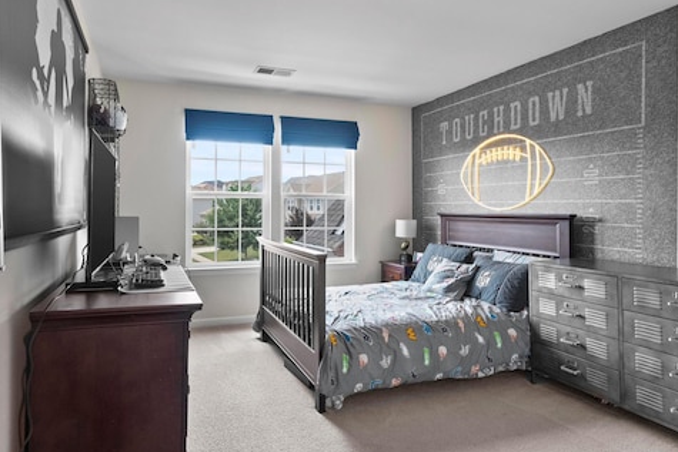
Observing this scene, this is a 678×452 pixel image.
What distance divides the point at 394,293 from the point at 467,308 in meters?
0.73

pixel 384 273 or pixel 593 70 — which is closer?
pixel 593 70

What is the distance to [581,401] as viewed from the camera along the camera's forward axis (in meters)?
2.94

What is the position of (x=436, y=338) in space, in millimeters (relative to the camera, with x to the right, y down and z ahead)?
(625, 742, 2926)

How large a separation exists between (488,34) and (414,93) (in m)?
1.54

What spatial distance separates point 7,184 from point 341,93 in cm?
395

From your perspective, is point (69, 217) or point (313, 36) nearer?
point (69, 217)

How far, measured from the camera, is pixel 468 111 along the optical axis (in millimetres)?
4567

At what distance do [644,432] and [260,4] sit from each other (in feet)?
10.9

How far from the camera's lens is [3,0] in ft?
3.48

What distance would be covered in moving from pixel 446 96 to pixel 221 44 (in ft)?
8.55

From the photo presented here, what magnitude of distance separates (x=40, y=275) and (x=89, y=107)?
1.61 meters

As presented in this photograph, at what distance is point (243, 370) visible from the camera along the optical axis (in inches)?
126

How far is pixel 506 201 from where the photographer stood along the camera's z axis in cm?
415

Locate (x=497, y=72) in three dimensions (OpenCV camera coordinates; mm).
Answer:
(1432, -1413, 4156)

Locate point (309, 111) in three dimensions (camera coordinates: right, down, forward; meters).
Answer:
(-0.35, -1.26, 4.80)

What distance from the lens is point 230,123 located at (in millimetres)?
4374

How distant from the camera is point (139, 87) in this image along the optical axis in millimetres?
4091

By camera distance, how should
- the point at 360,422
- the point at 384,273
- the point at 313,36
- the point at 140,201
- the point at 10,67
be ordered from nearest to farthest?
the point at 10,67
the point at 360,422
the point at 313,36
the point at 140,201
the point at 384,273

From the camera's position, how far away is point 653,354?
2.57 meters

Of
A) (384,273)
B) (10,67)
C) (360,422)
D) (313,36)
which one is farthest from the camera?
(384,273)

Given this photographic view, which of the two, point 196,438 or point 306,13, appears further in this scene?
point 306,13

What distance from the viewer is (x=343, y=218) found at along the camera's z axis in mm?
5143
